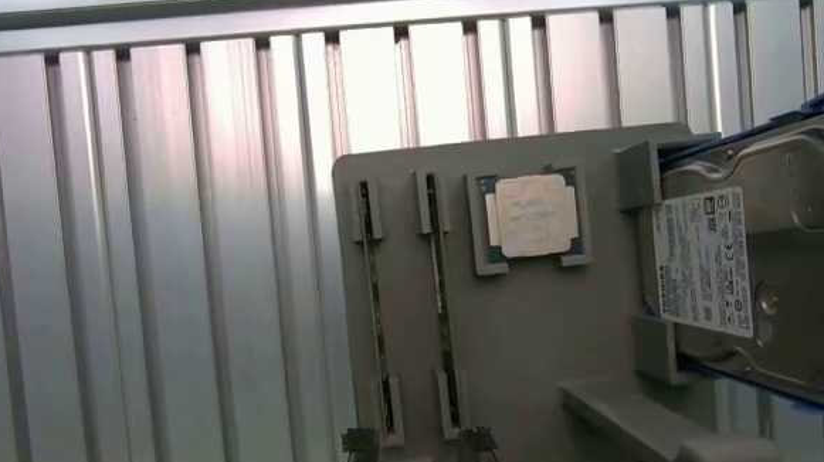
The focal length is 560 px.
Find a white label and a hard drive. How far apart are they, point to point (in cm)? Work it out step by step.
White label: at (699, 228), depth ≈ 25.1 cm
Hard drive: at (743, 238), depth ≈ 22.3 cm
Offset across the image ≈ 0.7 cm
Depth offset = 25.1 - 22.3 = 2.8 cm
Total distance = √(offset across the image² + depth offset²) = √(0.7² + 2.8²) = 2.9 cm
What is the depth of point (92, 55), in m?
0.317
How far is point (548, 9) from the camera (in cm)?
32.1
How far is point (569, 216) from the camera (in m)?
0.304
